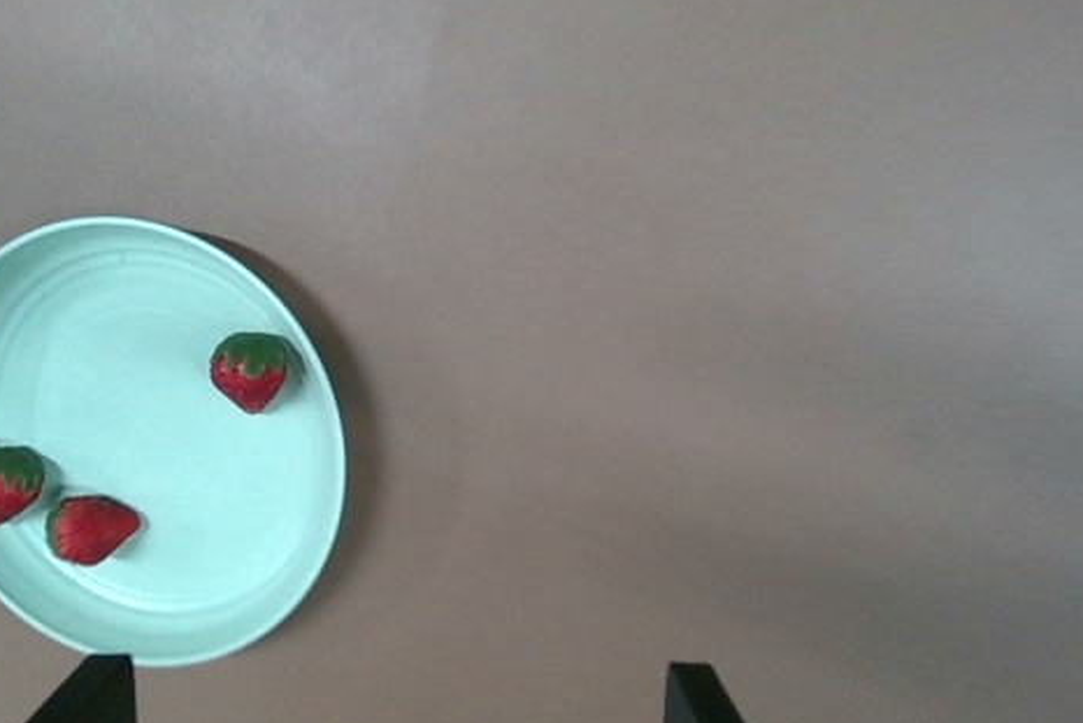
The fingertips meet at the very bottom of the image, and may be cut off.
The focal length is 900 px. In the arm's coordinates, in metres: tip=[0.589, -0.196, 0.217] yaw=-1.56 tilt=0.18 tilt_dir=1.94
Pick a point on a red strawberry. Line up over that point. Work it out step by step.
Red strawberry: at (3, 477)
Going straight down, the gripper lands at: (520, 441)
Offset right in the picture ≈ -0.227 m
Offset up in the picture ≈ -0.015 m
Picture right, in the arm's axes = (cos(yaw), sin(yaw)) = (cos(-1.56), sin(-1.56)) = (0.011, -1.000)
Picture up, in the arm's axes = (-sin(yaw), cos(yaw)) = (1.000, 0.011)
Move = offset right × picture right + offset up × picture up = -0.227 × (0.011, -1.000) + (-0.015) × (1.000, 0.011) = (-0.017, 0.227) m
New position = tip + move = (0.589, -0.196) + (-0.017, 0.227) = (0.572, 0.031) m
Length of the move = √((-0.017)² + 0.227²) = 0.228 m
Already lined up (within 0.02 m)? 0.228 ≥ 0.02, so no
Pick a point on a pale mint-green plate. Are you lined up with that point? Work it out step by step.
Pale mint-green plate: at (70, 349)
Going straight down, the gripper lands at: (520, 441)
Offset right in the picture ≈ -0.203 m
Offset up in the picture ≈ 0.039 m
Picture right, in the arm's axes = (cos(yaw), sin(yaw)) = (cos(-1.56), sin(-1.56)) = (0.011, -1.000)
Picture up, in the arm's axes = (-sin(yaw), cos(yaw)) = (1.000, 0.011)
Move = offset right × picture right + offset up × picture up = -0.203 × (0.011, -1.000) + 0.039 × (1.000, 0.011) = (0.037, 0.203) m
New position = tip + move = (0.589, -0.196) + (0.037, 0.203) = (0.626, 0.007) m
Length of the move = √(0.037² + 0.203²) = 0.206 m
Lined up (within 0.02 m)? 0.206 ≥ 0.02, so no
